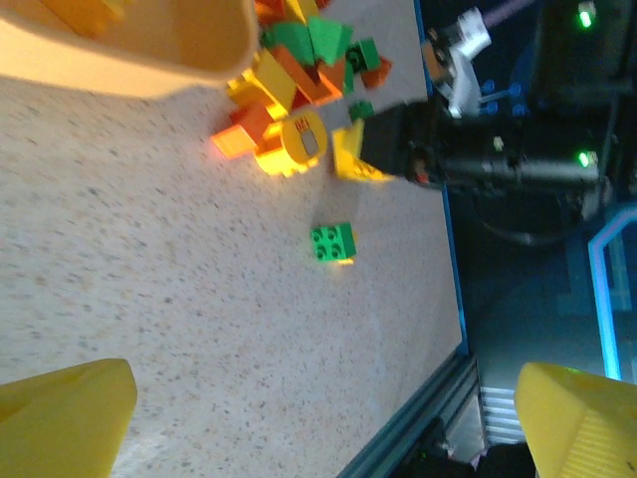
The depth of the surface at (11, 344) is 16.9 centimetres.
The extra depth of the surface at (610, 221) over the green brick @ (333, 241) is 24.2 centimetres.
The distance from the camera to the surface at (517, 310) is 67.1 centimetres.
Along the camera's viewing axis, the surface at (188, 377) is 23.8 centimetres out.
From the lens, the surface at (632, 252) is about 57.3 centimetres away.
